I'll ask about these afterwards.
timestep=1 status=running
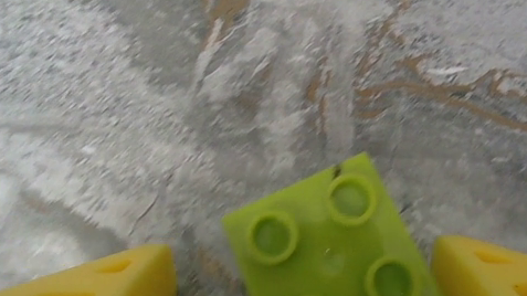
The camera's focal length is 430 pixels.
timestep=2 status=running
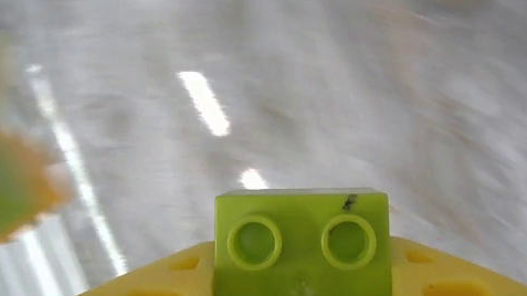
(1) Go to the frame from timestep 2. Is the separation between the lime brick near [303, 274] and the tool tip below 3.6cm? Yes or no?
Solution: Yes
